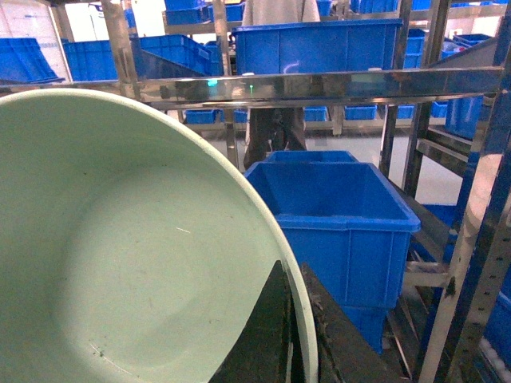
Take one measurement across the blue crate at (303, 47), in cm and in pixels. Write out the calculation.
True span ~ 43.9 cm
Opposite edges: (236, 51), (393, 43)
Span in pixels = sqrt((393 - 236)**2 + (51 - 43)**2) = 157 px
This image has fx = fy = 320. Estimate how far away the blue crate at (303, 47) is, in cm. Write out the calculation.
Depth = focal length * true span / span in pixels = 320 * 43.9 / 157 = 89.5 cm
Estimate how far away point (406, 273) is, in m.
0.685
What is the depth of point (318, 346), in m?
0.071
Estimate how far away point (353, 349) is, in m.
0.066
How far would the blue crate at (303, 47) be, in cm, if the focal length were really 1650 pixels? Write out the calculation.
Depth = focal length * true span / span in pixels = 1650 * 43.9 / 157 = 461.4 cm
